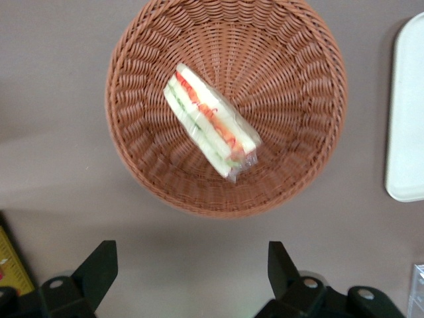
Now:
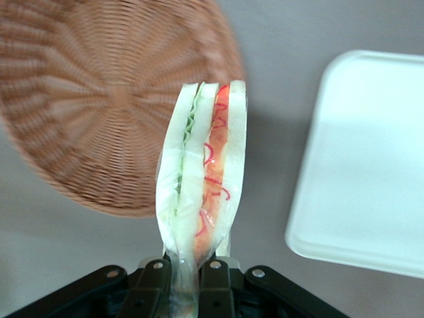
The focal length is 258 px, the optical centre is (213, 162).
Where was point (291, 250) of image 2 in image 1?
[391, 198]
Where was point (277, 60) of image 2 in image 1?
[353, 41]
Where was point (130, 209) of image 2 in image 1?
[258, 204]
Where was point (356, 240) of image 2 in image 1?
out of view
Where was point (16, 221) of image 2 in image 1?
[133, 254]
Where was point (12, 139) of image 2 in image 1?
[144, 175]
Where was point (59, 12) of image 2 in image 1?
[162, 54]
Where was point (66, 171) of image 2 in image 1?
[189, 190]
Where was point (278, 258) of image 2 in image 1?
[381, 210]
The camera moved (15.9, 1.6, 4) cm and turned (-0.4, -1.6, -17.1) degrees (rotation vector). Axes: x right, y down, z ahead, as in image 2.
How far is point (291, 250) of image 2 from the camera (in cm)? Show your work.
Same point in image 1: (391, 198)
Lens distortion: small
Corrected for the turn = (391, 198) rotated by (0.4, 1.6, 17.1) degrees = (383, 250)
Shift in x = 383 - 291 = 92 px
Pixels from centre = 383 - 213 = 170 px
Depth = (focal length × move right - pixels from centre × move ahead) / shift = (258 × 15.9 - 170 × 4) / 92 = (4102.2 - 680) / 92 = 3422.2 / 92 = 37.2 cm
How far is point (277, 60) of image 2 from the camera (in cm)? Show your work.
Same point in image 1: (353, 41)
Lens distortion: small
Corrected for the turn = (353, 41) rotated by (0.4, 1.6, 17.1) degrees = (393, 85)
Shift in x = 393 - 277 = 116 px
Pixels from centre = 393 - 213 = 180 px
Depth = (focal length × move right - pixels from centre × move ahead) / shift = (258 × 15.9 - 180 × 4) / 116 = (4102.2 - 720) / 116 = 3382.2 / 116 = 29.2 cm
